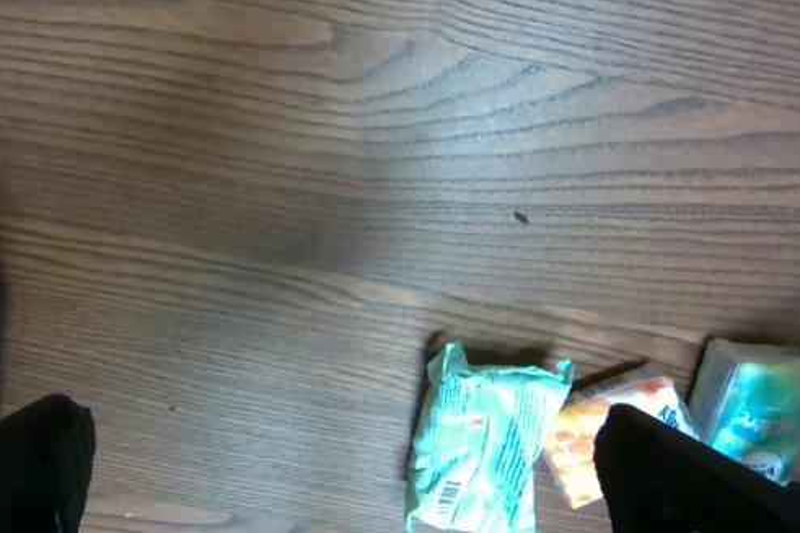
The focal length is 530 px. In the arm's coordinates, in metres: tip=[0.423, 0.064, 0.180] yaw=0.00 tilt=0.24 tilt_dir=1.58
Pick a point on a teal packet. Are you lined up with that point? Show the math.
Teal packet: at (491, 403)
Spot straight below the gripper: (338, 231)
Gap right in the picture ≈ 0.079 m
Gap up in the picture ≈ -0.082 m
Picture right, in the arm's axes = (cos(yaw), sin(yaw)) = (cos(0.00), sin(0.00)) = (1.000, 0.000)
Picture up, in the arm's axes = (-sin(yaw), cos(yaw)) = (0.000, 1.000)
Move = gap right × picture right + gap up × picture up = 0.079 × (1.000, 0.000) + (-0.082) × (0.000, 1.000) = (0.079, -0.082) m
Goal = tip + move = (0.423, 0.064) + (0.079, -0.082) = (0.502, -0.018) m
Distance to move = √(0.079² + (-0.082)²) = 0.114 m
Lined up (within 0.02 m)? 0.114 ≥ 0.02, so no
